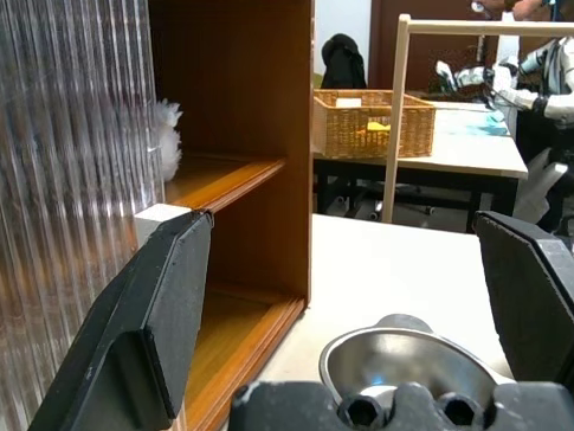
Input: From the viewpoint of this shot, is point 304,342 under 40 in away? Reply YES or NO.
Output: YES
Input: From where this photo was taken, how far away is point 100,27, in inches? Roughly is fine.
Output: about 8 in
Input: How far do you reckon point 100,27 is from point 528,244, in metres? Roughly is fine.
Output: about 0.20 m
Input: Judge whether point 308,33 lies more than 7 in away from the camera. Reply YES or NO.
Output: YES
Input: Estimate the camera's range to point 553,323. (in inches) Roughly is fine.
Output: about 3 in
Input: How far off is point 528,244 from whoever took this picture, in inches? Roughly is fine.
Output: about 3 in
